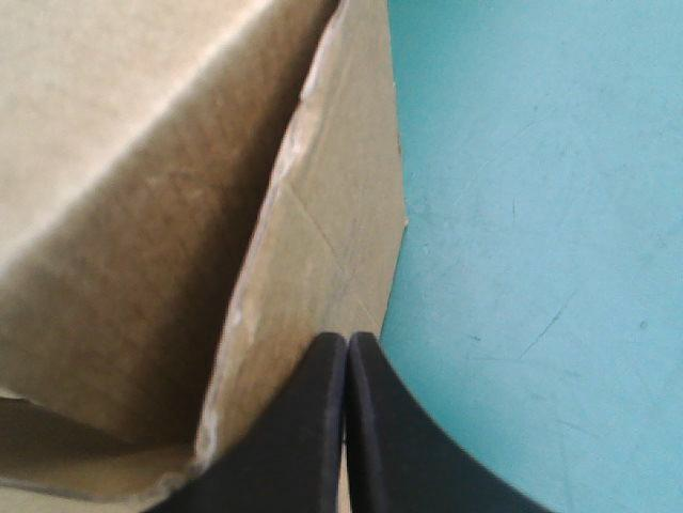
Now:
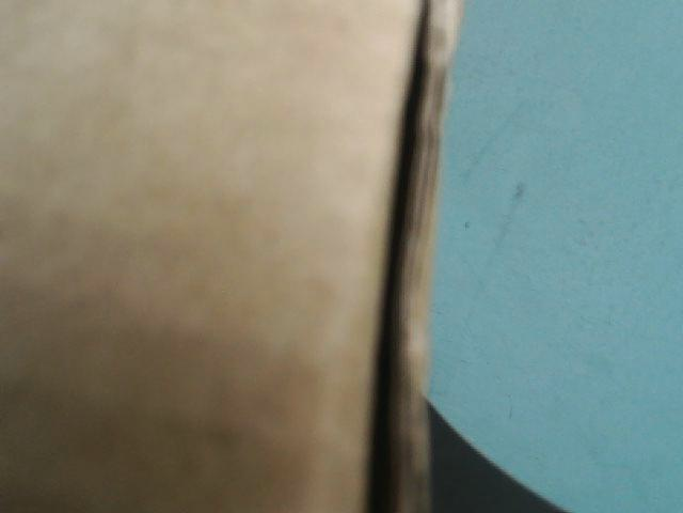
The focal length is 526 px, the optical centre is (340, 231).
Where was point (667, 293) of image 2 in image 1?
out of view
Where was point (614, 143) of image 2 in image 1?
out of view
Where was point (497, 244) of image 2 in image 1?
[676, 364]
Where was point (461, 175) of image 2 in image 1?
[632, 271]
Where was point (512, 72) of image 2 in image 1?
out of view
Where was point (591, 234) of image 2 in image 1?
out of view
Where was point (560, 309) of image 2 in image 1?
out of view
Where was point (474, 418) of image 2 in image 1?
out of view
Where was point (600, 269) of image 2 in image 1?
out of view
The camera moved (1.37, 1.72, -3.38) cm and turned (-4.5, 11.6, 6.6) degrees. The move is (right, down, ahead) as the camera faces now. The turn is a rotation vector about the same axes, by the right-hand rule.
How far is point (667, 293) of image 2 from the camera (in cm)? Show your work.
Same point in image 1: out of view, so can't triangulate
Depth by eye: about 29.3 cm
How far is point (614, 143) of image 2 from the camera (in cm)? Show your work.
Same point in image 1: out of view, so can't triangulate
Depth by eye: about 31.0 cm
